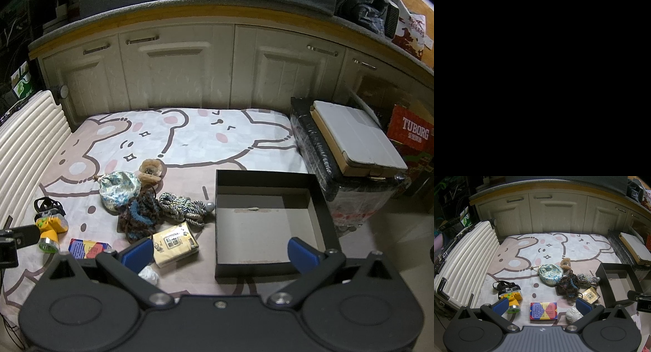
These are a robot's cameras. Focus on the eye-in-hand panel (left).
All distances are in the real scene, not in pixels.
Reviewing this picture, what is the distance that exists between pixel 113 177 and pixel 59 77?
1.710 ft

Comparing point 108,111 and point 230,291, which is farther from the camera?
point 108,111

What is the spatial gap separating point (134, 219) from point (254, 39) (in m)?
0.541

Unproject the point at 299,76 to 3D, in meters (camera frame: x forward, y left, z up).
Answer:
(0.548, -0.250, 0.310)

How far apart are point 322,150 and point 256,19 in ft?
1.255

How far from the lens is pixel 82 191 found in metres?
0.405

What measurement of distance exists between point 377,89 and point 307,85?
28.0 centimetres

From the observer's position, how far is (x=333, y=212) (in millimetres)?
421

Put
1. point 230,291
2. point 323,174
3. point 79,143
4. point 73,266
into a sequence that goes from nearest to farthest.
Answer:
1. point 73,266
2. point 230,291
3. point 323,174
4. point 79,143

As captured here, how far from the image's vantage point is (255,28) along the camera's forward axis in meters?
0.459

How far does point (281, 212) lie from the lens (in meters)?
0.386

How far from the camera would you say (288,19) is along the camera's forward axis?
0.414 meters

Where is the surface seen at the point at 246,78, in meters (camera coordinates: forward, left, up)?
(0.573, -0.086, 0.296)

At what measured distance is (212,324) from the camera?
0.043 metres

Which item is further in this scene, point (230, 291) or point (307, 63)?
point (307, 63)

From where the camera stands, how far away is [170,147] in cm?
50.8

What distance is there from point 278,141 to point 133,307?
1.781ft

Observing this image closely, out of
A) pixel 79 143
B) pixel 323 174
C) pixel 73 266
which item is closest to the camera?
pixel 73 266

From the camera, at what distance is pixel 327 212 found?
317 millimetres

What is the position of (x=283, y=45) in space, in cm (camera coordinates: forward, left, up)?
(48.8, -18.5, 37.7)

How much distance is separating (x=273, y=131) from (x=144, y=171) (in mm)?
366

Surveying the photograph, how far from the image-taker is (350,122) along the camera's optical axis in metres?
0.415

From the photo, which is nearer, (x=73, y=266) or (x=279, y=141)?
(x=73, y=266)
